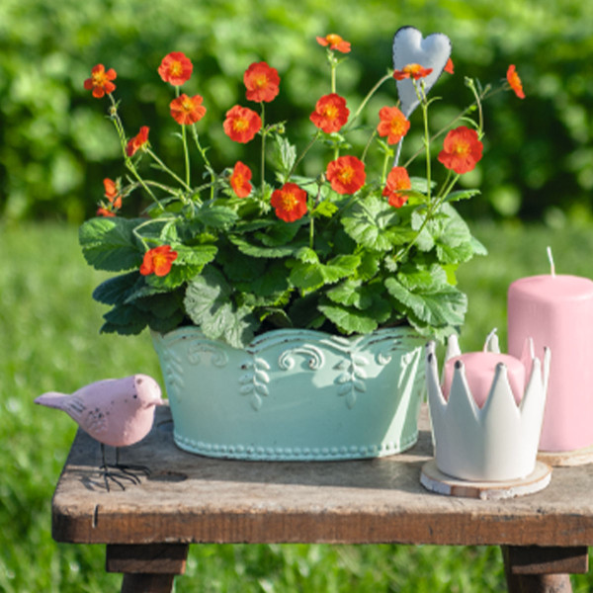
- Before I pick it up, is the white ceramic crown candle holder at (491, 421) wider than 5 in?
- No.
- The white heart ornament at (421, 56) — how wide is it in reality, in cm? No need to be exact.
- 5 cm.
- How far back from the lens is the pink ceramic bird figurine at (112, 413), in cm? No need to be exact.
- 130 cm.
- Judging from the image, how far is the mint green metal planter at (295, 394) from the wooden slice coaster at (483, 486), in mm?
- 200 mm.
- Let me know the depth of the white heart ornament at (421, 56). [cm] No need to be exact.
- 137 cm.
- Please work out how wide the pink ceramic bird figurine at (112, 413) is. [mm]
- 108 mm.
